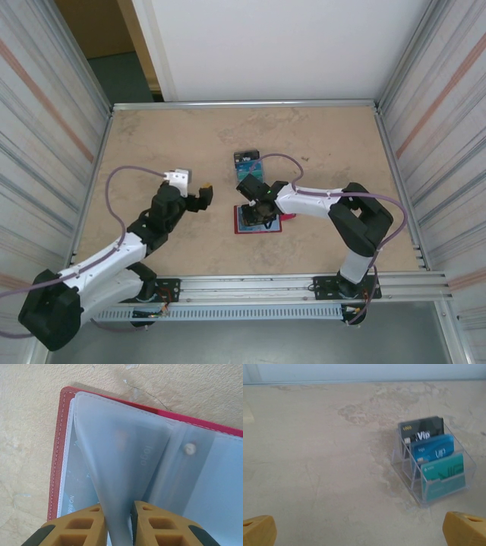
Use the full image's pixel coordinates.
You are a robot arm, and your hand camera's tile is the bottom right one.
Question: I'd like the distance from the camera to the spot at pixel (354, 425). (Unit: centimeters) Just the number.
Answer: 37.4

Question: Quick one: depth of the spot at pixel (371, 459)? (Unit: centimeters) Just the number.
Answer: 31.5

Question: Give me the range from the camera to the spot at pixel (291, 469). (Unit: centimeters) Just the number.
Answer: 27.6

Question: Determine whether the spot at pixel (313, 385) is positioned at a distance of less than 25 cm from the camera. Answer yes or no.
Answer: no

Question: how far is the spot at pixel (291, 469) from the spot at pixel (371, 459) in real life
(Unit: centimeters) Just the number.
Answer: 14.1

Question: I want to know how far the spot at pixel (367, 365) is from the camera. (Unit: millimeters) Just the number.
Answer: 584

